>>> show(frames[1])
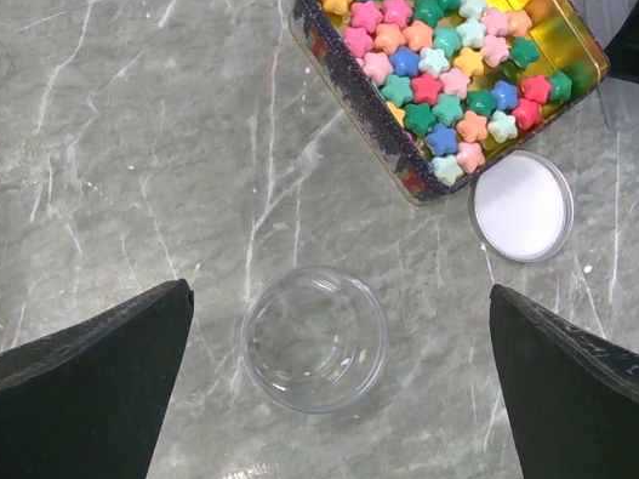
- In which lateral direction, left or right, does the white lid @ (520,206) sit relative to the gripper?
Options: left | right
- right
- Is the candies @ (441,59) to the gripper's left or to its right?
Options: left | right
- right
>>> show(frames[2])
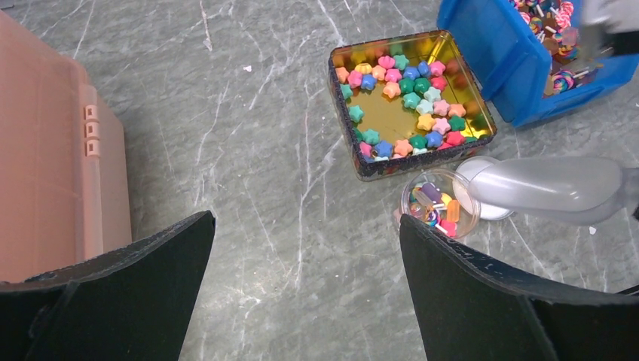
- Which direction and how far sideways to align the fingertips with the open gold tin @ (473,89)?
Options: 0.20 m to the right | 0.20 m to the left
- 0.20 m to the right
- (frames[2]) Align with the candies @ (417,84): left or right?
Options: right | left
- right
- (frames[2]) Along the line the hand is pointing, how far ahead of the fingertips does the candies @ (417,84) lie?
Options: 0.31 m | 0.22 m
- 0.31 m
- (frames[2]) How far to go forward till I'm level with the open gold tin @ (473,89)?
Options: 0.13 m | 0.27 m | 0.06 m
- 0.27 m
